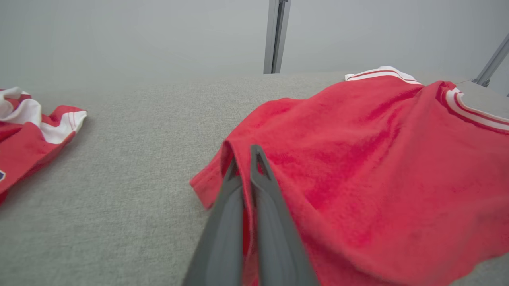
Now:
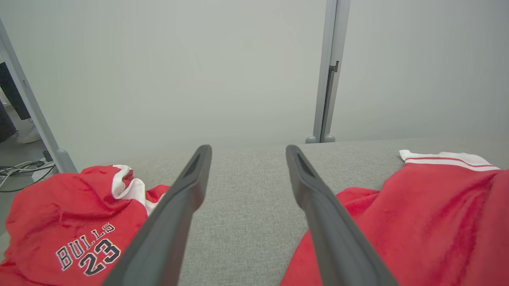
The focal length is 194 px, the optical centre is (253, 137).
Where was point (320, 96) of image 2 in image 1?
[270, 31]
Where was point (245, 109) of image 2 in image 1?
[188, 43]
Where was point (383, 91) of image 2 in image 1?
[334, 28]
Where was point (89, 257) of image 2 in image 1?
out of view
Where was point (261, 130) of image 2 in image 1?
[208, 69]
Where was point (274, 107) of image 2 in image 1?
[221, 41]
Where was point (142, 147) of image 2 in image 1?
[66, 91]
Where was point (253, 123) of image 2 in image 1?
[198, 60]
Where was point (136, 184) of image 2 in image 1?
[31, 106]
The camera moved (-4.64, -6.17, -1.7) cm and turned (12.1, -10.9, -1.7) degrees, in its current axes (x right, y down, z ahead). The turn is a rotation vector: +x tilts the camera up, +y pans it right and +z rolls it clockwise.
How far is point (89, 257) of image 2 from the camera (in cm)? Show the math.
Same point in image 1: out of view, so can't triangulate
Estimated depth ~ 20.0 cm
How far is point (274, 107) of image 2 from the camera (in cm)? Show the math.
Same point in image 1: (221, 41)
Lens distortion: small
Without the rotation = (221, 41) rotated by (-12.1, 10.9, 1.7) degrees = (261, 88)
Parallax in y = 88 - 107 = -19 px
Pixels from centre = 88 - 137 = -49 px
Depth = (focal length * move down - pixels from centre * move ahead) / parallax = (194 * (-6.17) - (-49) * (-1.7)) / (-19) = (-1196.98 - 83.3) / (-19) = -1280.28 / (-19) = 67.4 cm
